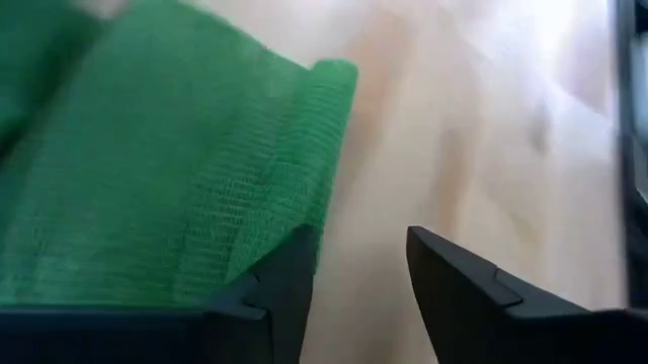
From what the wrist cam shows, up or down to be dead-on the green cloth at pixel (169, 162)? up
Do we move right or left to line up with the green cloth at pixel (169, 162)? left
